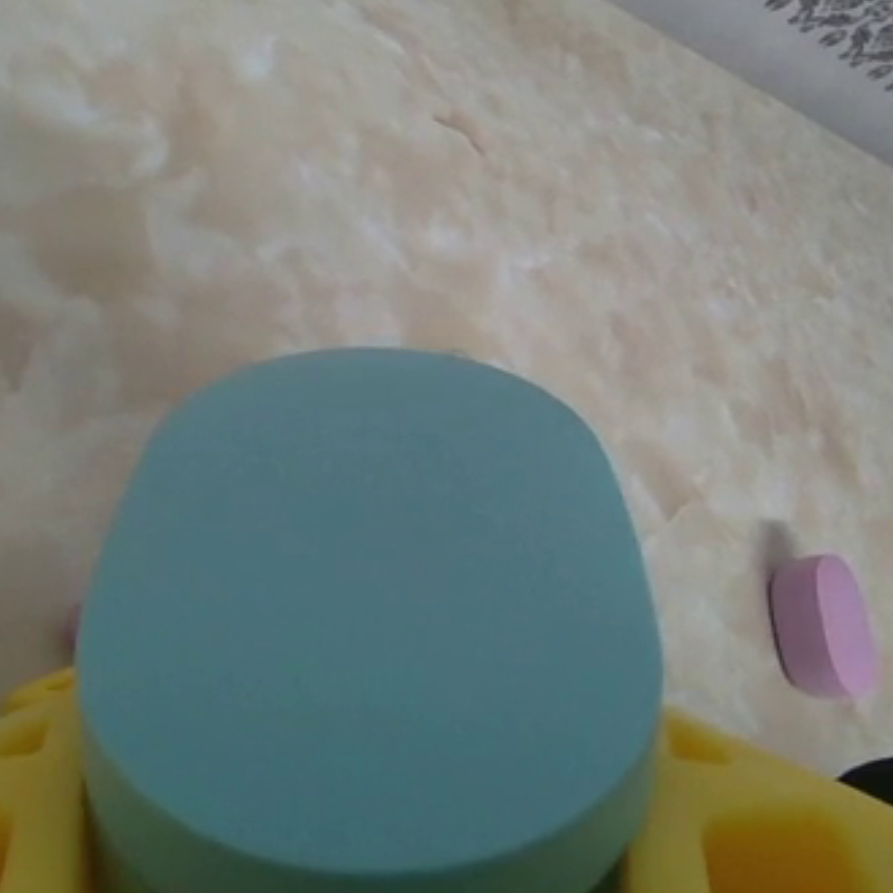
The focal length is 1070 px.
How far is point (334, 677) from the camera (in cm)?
6.8
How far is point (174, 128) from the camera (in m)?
0.32
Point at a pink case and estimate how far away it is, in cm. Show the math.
Location: (823, 629)
Edges: (806, 557), (838, 697)
Apparent size = sqrt((838 - 806)^2 + (697 - 557)^2) = 144 px
Real size: about 5.7 cm
Distance from the camera = focal length * real size / apparent size = 1070 * 5.7 / 144 = 42.4 cm
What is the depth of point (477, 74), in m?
0.43
